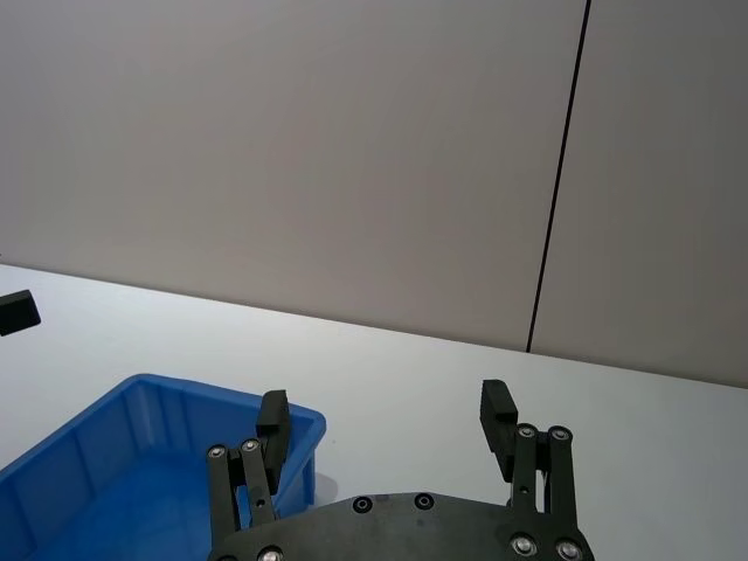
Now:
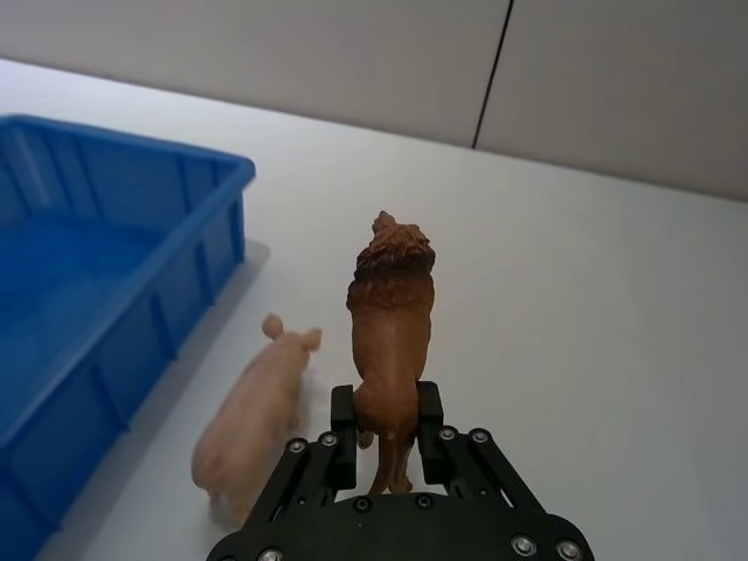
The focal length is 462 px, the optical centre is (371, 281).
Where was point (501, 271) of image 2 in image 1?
hidden
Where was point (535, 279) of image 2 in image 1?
[600, 518]
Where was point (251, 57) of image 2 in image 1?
[323, 280]
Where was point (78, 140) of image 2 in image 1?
[184, 395]
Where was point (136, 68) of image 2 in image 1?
[228, 289]
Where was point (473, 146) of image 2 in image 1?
[528, 350]
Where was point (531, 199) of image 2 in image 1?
[588, 412]
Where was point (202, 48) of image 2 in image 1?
[283, 274]
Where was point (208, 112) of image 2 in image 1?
[286, 329]
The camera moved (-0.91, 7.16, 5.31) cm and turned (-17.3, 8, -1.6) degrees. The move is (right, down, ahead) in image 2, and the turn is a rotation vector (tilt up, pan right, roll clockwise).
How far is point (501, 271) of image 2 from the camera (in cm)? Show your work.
Same point in image 1: hidden, so can't triangulate
Depth by eye ≈ 35.7 cm
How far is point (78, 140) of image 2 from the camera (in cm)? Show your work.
Same point in image 1: (184, 395)
Lens distortion: small
Without the rotation = (184, 395) rotated by (17.3, -8, 1.6) degrees = (109, 250)
Parallax in y = 250 - 140 = 110 px
Pixels from centre = 250 - 281 = -31 px
Depth = (focal length * move down - pixels from centre * move ahead) / parallax = (462 * 7.16 - (-31) * 5.31) / 110 = (3307.92 - (-164.61)) / 110 = 3472.53 / 110 = 31.6 cm
